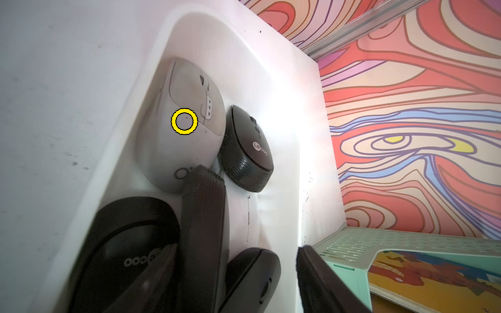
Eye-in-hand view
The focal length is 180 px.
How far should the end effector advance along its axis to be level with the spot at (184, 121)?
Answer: 5.7 cm
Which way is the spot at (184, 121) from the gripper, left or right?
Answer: Left
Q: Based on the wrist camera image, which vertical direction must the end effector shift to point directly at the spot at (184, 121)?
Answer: Up
